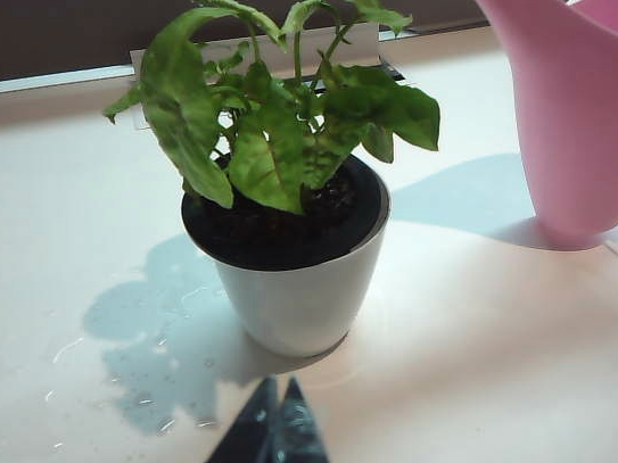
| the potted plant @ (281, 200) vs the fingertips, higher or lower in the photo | higher |
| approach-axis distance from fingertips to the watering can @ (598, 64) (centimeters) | 29.5 |
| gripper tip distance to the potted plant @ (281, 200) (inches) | 5.4 |
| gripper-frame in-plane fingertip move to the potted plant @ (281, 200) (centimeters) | 1.4 left, then 3.5 down |
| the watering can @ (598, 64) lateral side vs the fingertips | right |
